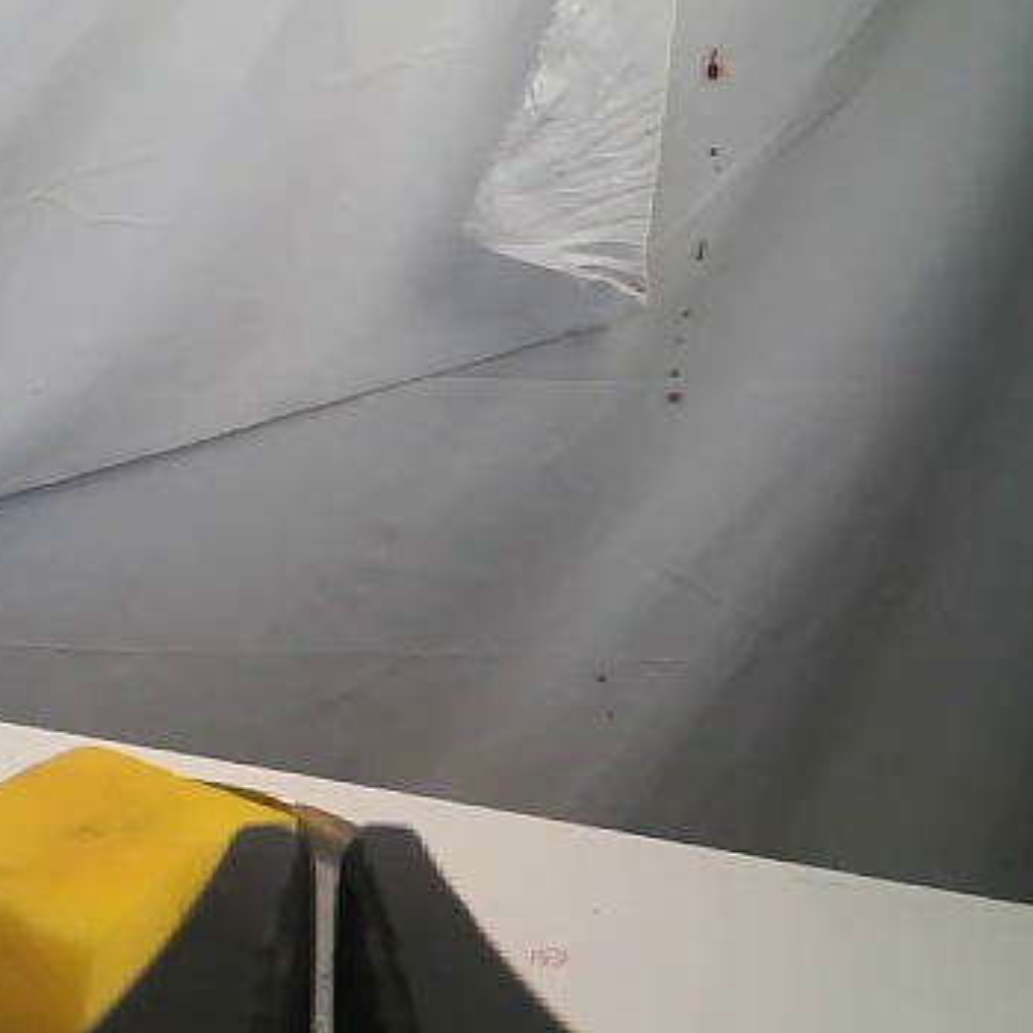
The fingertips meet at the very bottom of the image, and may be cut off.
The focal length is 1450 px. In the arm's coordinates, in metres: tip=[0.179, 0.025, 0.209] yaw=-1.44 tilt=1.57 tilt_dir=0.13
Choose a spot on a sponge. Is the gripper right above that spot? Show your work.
Sponge: pixel (28, 895)
Going straight down, the gripper lands: below the picture
Gap right in the picture: about -0.066 m
Gap up in the picture: about 0.302 m
Picture right, in the arm's axes = (cos(yaw), sin(yaw)) = (cos(-1.44), sin(-1.44)) = (0.130, -0.991)
Picture up, in the arm's axes = (-sin(yaw), cos(yaw)) = (0.991, 0.130)
Move = gap right * picture right + gap up * picture up = -0.066 * (0.130, -0.991) + 0.302 * (0.991, 0.130) = (0.291, 0.105) m
Goal = tip + move = (0.179, 0.025) + (0.291, 0.105) = (0.470, 0.130) m
Length of the move = sqrt(0.291^2 + 0.105^2) = 0.309 m
Lined up (within 0.02 m)? 0.309 >= 0.02, so no
